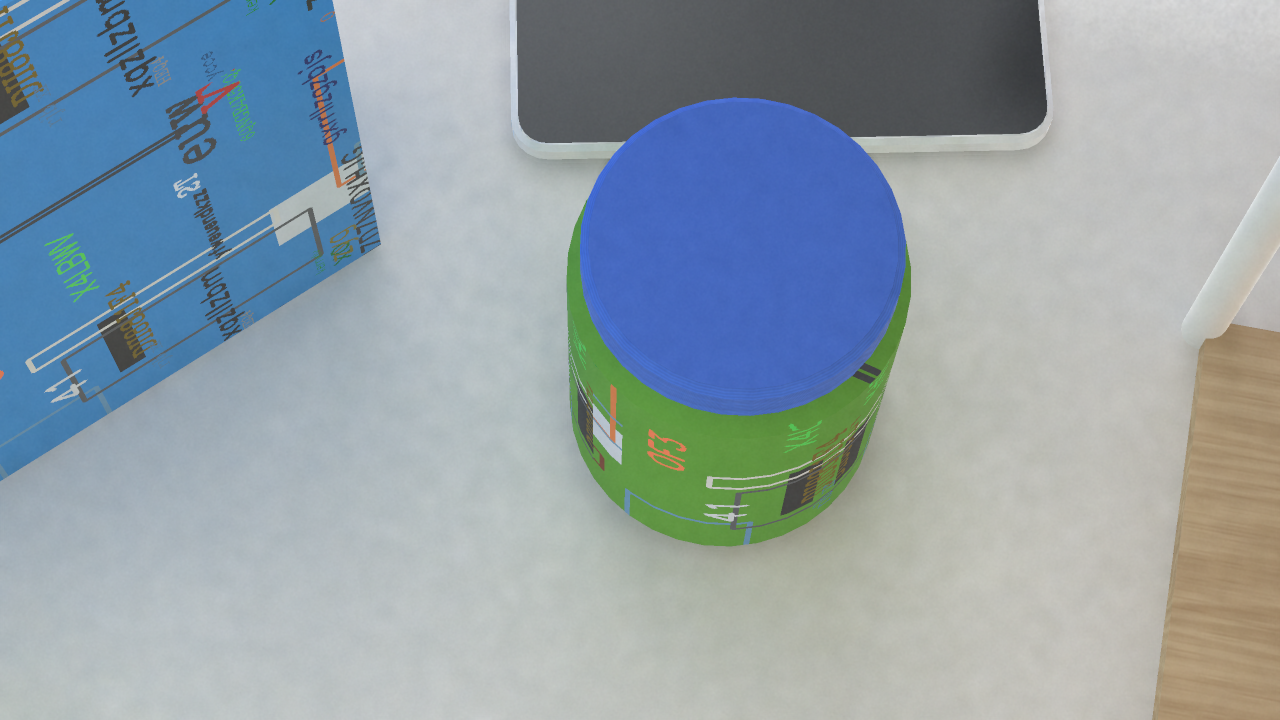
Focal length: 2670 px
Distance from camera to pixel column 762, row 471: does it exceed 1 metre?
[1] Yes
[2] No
2
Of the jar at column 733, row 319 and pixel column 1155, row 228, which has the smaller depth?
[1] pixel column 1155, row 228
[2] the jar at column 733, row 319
2
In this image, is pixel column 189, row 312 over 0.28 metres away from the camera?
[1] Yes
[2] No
1
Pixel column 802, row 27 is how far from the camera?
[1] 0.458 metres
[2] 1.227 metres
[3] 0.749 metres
3
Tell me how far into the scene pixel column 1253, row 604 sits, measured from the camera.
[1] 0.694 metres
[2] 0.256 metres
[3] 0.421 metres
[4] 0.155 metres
1
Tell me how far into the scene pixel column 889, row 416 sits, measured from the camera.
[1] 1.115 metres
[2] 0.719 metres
2
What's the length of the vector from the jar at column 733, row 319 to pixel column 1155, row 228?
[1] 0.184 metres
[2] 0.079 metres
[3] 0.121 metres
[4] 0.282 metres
1
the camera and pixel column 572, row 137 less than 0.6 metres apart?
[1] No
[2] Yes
1
